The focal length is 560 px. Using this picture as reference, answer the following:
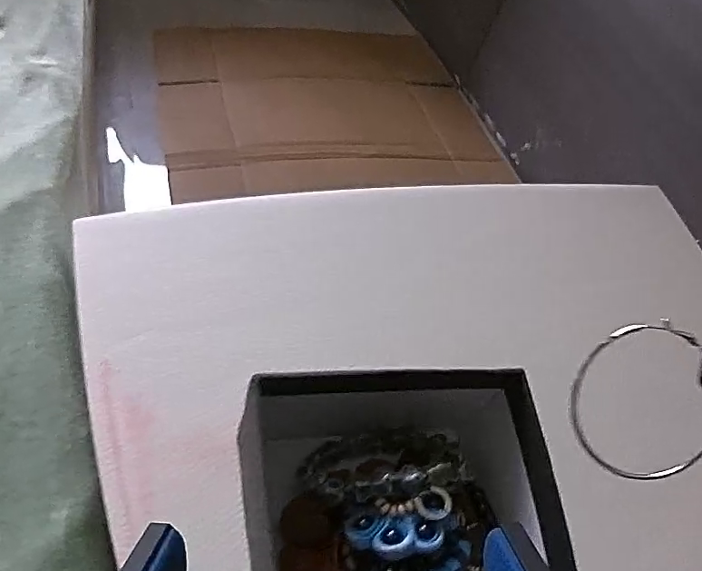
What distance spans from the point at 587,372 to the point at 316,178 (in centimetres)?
75.0

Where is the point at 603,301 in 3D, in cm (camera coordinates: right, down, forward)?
(15.7, 0.5, 32.4)

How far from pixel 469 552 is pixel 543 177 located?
98.5 cm

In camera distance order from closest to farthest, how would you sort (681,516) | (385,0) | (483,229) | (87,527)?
(87,527) < (681,516) < (483,229) < (385,0)

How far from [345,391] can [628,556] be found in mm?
174

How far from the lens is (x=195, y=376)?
9.06 inches

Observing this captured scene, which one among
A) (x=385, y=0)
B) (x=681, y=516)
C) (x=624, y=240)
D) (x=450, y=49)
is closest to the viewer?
(x=681, y=516)

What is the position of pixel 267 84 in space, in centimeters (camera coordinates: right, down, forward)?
(-16.9, -42.4, 111.3)

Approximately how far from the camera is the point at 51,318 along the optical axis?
9.23 inches

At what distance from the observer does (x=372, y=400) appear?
196 mm

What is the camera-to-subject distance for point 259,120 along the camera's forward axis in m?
1.038

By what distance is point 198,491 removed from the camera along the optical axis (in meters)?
0.201

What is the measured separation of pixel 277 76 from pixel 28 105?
2.885ft

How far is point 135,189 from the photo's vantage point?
873mm

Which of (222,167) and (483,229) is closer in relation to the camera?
(483,229)

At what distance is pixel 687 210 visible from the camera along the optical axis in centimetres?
74.9

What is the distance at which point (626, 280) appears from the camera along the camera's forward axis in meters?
0.342

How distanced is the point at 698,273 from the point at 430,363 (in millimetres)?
259

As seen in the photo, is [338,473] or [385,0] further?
[385,0]

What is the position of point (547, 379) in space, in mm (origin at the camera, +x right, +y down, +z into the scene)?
(103, 47, 278)

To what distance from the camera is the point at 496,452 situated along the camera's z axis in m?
0.206

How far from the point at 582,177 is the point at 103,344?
0.929 m

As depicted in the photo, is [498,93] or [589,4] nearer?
[589,4]
